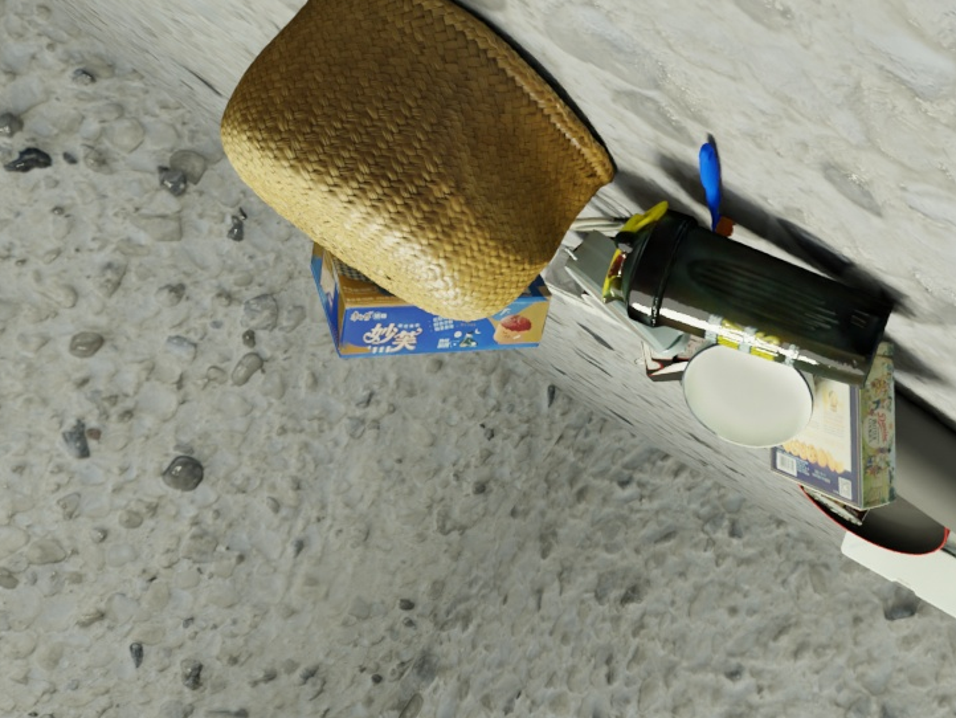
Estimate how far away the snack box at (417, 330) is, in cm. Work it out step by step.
Edge pixels: (314, 280), (547, 315)
Actual size across the line of sight: about 23.5 cm
Size in pixels = sqrt((547 - 314)^2 + (315 - 280)^2) = 236 px
Focal length: about 1210 px
Distance = focal length * actual size / size in pixels = 1210 * 23.5 / 236 = 120.5 cm
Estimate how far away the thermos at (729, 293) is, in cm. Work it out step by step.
Edge pixels: (613, 236), (875, 352)
Actual size across the line of sight: about 22.5 cm
Size in pixels = sqrt((875 - 613)^2 + (352 - 236)^2) = 287 px
Distance = focal length * actual size / size in pixels = 1210 * 22.5 / 287 = 94.9 cm
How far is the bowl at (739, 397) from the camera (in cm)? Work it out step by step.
Edge pixels: (683, 395), (812, 395)
Actual size across the line of sight: about 11.5 cm
Size in pixels = 812 - 683 = 129 px
Distance = focal length * actual size / size in pixels = 1210 * 11.5 / 129 = 107.9 cm
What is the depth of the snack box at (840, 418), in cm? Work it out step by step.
Edge pixels: (880, 342), (880, 506)
Actual size across the line of sight: about 14.8 cm
Size in pixels = 506 - 342 = 164 px
Distance = focal length * actual size / size in pixels = 1210 * 14.8 / 164 = 109.2 cm
